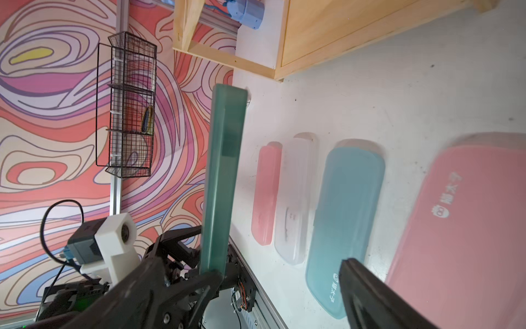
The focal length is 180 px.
Which way to the pink pencil case @ 269,161 from the tool tip, left or right?

right

I'd like the distance from the camera to the pink pencil case @ 269,161. Give it in centimetres. Roughly is fine. Just the number.

42

